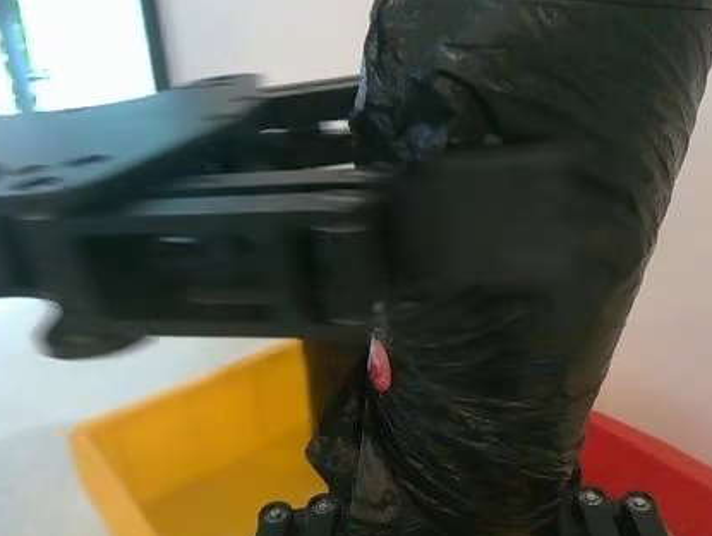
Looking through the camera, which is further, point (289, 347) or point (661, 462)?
point (289, 347)

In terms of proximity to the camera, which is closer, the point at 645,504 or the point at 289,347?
the point at 645,504

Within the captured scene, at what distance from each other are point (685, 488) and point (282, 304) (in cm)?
31.9

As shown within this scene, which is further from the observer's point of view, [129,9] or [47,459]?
[129,9]

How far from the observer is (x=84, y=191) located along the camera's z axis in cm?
9.3

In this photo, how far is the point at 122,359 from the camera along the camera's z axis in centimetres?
60.0

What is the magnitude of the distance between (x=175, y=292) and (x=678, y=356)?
0.377m

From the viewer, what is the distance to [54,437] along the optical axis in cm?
50.9

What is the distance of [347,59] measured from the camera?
1.907ft

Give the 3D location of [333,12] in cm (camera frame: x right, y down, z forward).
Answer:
(-1.8, -21.3, 57.9)

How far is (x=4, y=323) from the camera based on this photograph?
0.671m

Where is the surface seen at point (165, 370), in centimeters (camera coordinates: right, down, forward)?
(-15.8, 8.6, 58.1)

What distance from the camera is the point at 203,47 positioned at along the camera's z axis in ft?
2.574

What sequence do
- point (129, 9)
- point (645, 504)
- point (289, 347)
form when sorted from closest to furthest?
1. point (645, 504)
2. point (289, 347)
3. point (129, 9)

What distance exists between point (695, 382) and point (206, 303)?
1.240 feet

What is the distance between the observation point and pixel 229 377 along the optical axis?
17.56 inches

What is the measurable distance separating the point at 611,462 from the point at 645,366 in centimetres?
8.0

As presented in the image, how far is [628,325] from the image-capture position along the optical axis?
0.420 metres

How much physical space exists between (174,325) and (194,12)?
754mm

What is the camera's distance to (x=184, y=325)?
0.314 feet

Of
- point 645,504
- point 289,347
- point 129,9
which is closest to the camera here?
point 645,504

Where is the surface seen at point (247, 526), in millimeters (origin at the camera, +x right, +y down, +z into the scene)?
(-65, 157, 411)
